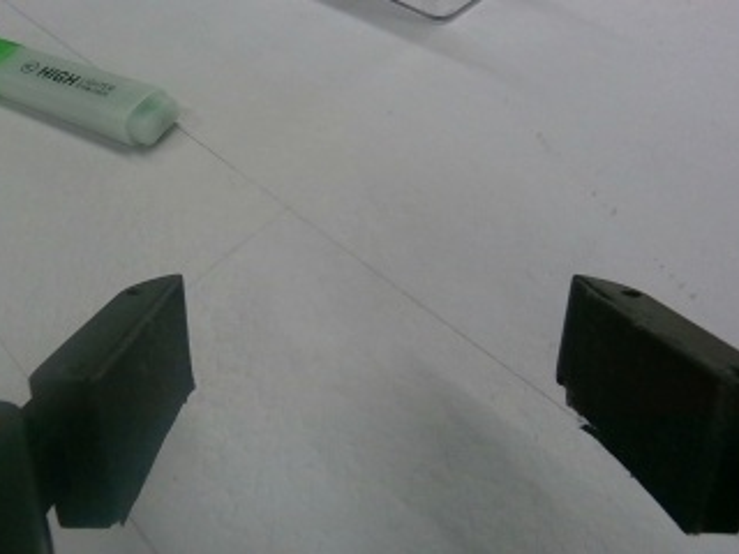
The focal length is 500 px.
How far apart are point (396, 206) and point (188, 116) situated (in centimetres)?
9.2

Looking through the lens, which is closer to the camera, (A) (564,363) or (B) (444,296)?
(A) (564,363)

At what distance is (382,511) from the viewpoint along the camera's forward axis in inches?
4.67

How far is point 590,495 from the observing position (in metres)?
0.123

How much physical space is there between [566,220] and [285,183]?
95mm

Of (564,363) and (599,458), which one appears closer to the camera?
(564,363)

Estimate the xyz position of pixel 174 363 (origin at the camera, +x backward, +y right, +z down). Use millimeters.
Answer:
(-87, -35, 15)

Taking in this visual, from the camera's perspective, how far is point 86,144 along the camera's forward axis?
18.1 cm

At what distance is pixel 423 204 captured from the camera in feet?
0.559

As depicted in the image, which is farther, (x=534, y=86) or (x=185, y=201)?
(x=534, y=86)

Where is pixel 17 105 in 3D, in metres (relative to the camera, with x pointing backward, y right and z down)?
(-0.193, -0.144, -0.071)

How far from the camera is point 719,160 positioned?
0.186m

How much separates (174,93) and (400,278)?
12.5 centimetres

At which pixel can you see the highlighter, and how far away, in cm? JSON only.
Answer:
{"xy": [54, 81], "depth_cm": 18.1}

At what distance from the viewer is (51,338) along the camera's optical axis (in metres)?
0.139

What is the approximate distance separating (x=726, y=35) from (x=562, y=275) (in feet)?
0.513

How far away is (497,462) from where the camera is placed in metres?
0.126

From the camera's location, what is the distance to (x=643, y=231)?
0.167m
